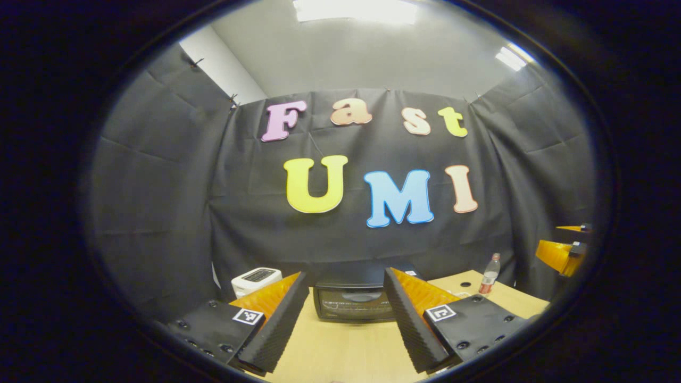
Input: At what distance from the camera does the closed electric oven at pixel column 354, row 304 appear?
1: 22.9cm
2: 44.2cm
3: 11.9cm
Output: 2: 44.2cm
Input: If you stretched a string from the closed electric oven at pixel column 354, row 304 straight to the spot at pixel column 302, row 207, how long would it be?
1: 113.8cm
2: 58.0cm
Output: 2: 58.0cm
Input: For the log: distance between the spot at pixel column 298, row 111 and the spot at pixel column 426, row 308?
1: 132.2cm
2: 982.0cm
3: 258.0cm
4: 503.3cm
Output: 1: 132.2cm
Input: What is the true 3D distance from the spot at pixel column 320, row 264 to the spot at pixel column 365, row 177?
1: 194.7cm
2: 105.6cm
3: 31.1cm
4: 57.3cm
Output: 4: 57.3cm
